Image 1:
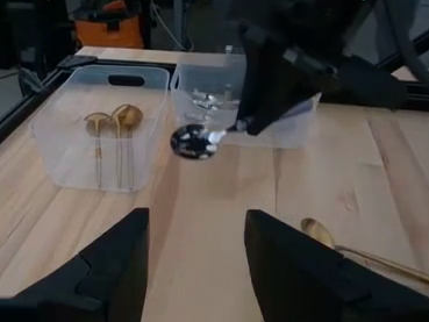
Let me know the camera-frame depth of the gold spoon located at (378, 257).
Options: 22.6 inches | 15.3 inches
15.3 inches
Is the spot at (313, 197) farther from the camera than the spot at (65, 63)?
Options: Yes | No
No
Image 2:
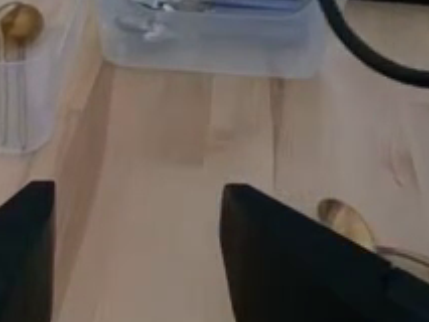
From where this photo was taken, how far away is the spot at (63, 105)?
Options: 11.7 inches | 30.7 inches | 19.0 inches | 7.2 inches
19.0 inches
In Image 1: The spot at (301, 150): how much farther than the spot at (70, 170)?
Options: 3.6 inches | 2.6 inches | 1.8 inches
3.6 inches
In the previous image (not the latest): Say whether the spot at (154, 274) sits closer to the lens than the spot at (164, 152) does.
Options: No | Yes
Yes
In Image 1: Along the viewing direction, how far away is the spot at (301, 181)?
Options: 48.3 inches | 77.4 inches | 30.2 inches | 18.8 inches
18.8 inches
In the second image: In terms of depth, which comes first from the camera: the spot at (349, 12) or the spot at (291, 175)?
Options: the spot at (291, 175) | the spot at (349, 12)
the spot at (291, 175)
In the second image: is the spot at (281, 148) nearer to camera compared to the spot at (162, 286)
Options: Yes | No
No
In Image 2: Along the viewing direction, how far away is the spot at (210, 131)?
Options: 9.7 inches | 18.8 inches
18.8 inches
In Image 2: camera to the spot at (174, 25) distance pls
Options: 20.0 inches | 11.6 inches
20.0 inches
